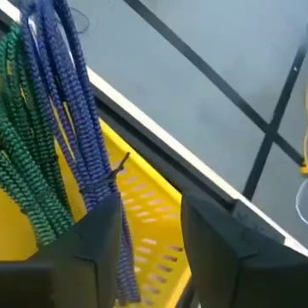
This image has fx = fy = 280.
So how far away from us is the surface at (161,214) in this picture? 17.0 cm
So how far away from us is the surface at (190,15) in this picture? 152.2 cm
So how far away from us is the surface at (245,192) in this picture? 144.9 cm
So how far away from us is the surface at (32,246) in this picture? 16.9 cm
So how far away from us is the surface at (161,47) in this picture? 137.7 cm
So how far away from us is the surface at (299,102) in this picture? 181.8 cm
